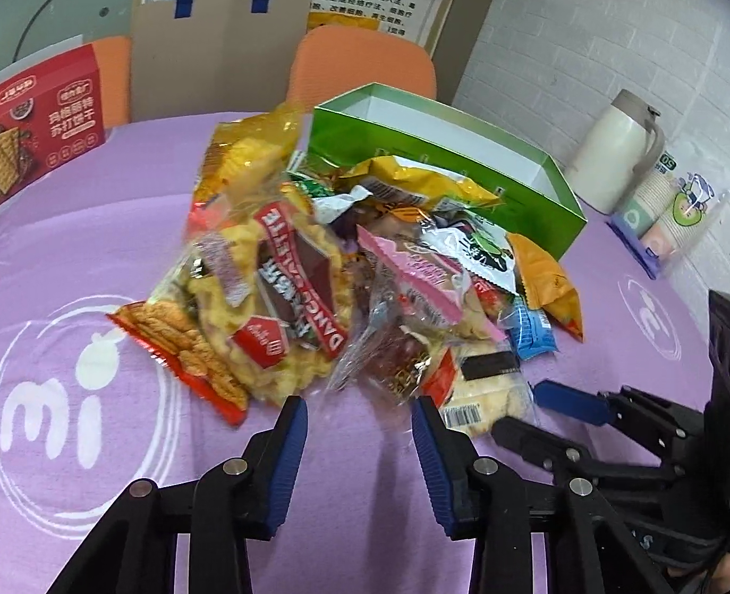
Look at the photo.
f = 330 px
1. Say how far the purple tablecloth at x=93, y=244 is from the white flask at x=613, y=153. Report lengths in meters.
Around 0.729 metres.
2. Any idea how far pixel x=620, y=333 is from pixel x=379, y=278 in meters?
Around 0.286 metres.
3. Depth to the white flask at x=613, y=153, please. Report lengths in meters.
Around 0.423 metres.
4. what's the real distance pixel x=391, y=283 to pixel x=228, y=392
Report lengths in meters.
Around 0.095 metres.
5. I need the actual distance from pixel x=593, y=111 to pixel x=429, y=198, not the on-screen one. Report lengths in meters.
Around 0.676 metres.
